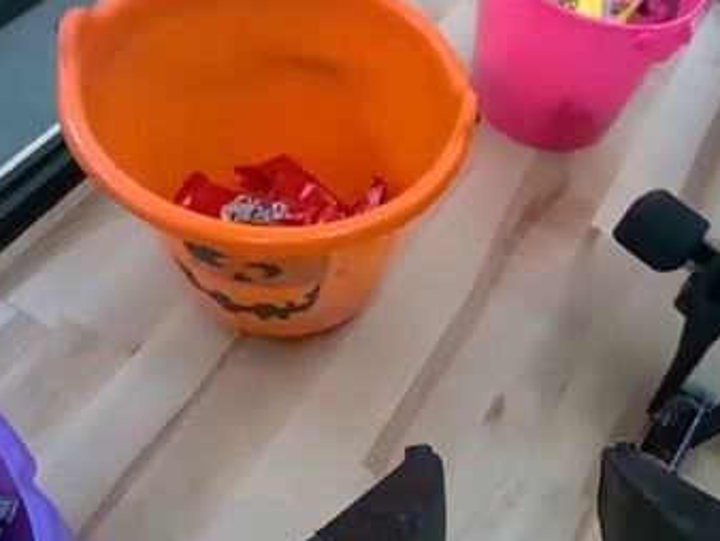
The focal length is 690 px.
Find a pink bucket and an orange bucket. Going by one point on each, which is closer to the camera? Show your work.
Pink bucket: at (563, 62), depth ~ 41.0 cm
Orange bucket: at (235, 64), depth ~ 34.9 cm
Comparison: 34.9 < 41.0
Answer: orange bucket
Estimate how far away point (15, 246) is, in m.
0.374
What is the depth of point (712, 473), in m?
0.393
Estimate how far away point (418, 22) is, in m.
0.322
